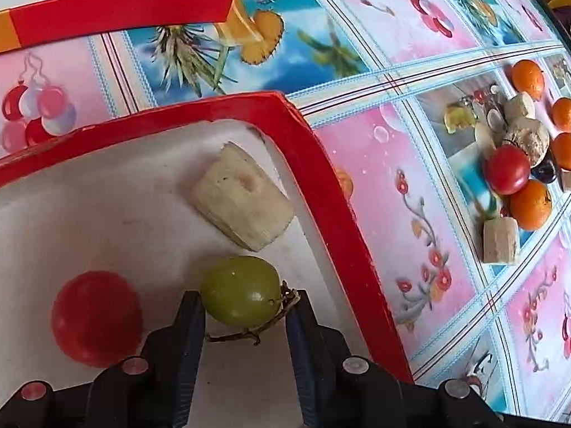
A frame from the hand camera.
open gripper how much for the beige chunk @ (237, 197)? Report lengths in centimeters. A rough figure will do. Answer: I'd put it at 3cm.
Estimate the green fruit @ (240, 292)'s real width, not how big it looks in the image. Report lengths in centimeters. A rough figure will do. Answer: Maybe 3cm.
I'd like the distance from the camera to the beige chunk @ (237, 197). Report lengths in centimeters. A rough figure will do. Answer: Around 12cm.
